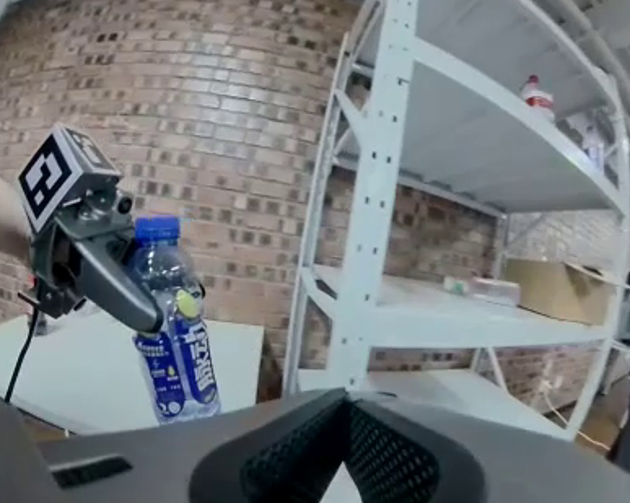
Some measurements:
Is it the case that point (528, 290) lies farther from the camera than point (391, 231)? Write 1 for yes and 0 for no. 0
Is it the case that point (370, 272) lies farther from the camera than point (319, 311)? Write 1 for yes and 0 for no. 0
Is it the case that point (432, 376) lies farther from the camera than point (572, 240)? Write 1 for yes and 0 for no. 0
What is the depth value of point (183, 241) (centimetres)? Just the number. 88.5
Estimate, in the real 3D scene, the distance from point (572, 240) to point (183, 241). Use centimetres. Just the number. 230.8
